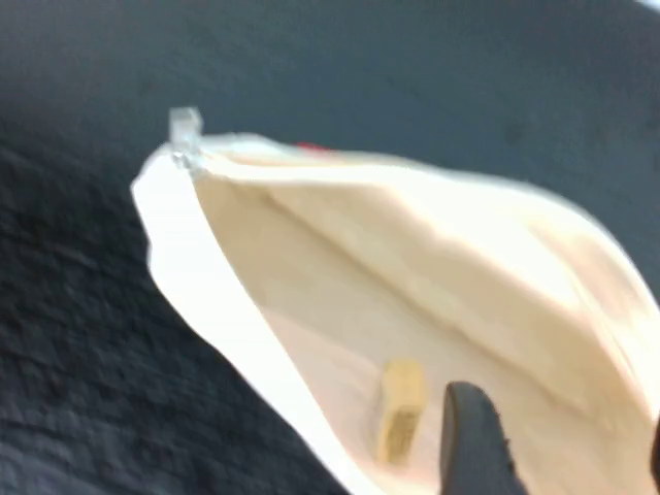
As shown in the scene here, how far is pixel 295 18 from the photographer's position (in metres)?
0.256

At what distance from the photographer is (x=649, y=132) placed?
0.289 metres

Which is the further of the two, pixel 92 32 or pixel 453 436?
pixel 92 32

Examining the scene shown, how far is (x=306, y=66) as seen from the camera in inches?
10.06

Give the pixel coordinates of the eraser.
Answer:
[399,407]

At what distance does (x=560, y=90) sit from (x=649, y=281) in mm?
94

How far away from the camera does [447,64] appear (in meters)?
0.268

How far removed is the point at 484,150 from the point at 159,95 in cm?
13.7

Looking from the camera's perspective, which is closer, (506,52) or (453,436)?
(453,436)

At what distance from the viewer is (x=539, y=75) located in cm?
27.6

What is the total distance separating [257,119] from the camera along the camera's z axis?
0.823ft

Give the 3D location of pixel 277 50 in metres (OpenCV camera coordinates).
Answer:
(-0.018, -0.083, 0.254)

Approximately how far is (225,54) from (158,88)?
30 mm

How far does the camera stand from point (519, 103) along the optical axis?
0.895ft

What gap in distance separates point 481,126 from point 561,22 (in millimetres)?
65

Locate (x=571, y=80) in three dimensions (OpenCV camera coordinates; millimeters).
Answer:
(112, -78, 279)

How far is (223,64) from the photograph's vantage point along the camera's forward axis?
0.250 meters
